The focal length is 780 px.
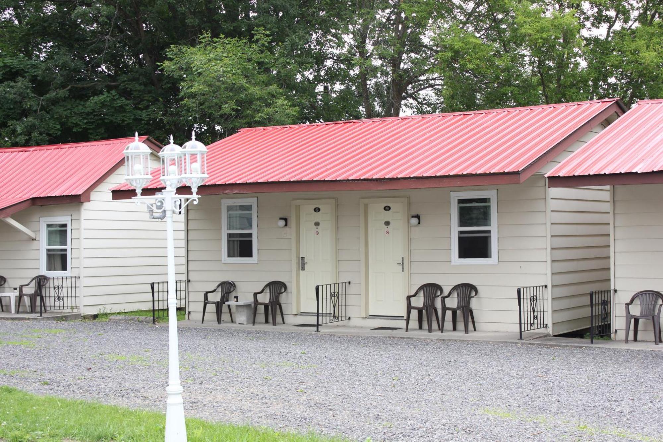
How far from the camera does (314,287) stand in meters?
14.2

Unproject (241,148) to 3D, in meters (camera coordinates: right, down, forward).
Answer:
(-1.87, -1.51, 16.27)

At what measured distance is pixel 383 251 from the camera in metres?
13.6

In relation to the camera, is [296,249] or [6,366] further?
[296,249]

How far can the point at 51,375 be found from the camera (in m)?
9.12

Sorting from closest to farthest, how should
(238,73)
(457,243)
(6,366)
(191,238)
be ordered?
(6,366) → (457,243) → (191,238) → (238,73)

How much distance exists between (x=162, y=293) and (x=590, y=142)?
10.1 meters

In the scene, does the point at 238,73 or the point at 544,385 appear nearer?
the point at 544,385

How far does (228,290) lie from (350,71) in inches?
618

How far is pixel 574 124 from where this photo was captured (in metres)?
12.9

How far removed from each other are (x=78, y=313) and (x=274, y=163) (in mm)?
5507

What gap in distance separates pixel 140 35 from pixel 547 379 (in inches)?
975

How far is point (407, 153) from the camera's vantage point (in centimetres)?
1341

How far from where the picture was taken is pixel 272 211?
14.6 m

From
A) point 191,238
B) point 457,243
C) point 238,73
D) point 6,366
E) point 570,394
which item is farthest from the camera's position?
point 238,73

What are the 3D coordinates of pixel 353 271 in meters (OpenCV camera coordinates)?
(0.40, 0.88, 13.84)

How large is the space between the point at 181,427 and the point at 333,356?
194 inches

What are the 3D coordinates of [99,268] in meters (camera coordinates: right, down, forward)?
(-4.97, 1.01, 16.80)

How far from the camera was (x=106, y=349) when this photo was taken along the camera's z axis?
1134cm

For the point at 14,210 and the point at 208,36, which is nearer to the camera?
the point at 14,210

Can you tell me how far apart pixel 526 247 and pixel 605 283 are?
2583 millimetres

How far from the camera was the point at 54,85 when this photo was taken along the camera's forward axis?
27828mm

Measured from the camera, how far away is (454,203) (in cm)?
1288
